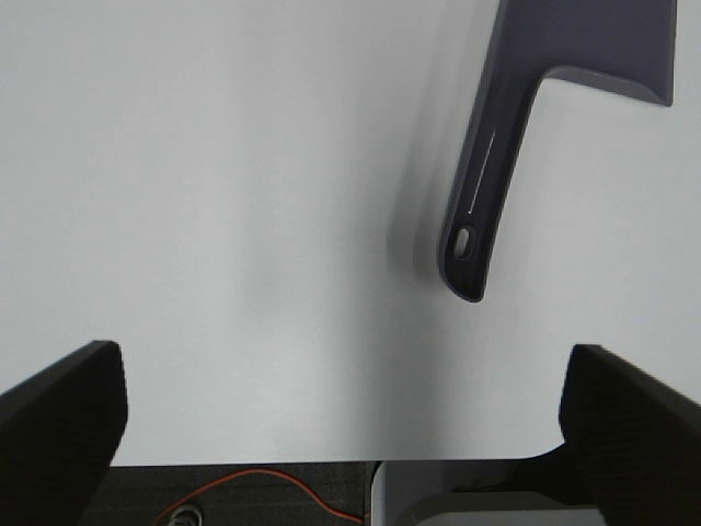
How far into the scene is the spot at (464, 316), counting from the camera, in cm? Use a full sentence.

From the viewpoint of this photo, the spot at (464, 316) is 33.3 cm away.

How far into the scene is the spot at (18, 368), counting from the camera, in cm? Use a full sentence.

From the viewpoint of this photo, the spot at (18, 368) is 32.2 cm away.

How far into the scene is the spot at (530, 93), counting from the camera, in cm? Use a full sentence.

From the viewpoint of this photo, the spot at (530, 93) is 32.6 cm away.

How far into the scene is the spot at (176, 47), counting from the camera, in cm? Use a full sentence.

From the viewpoint of this photo, the spot at (176, 47) is 32.3 cm away.

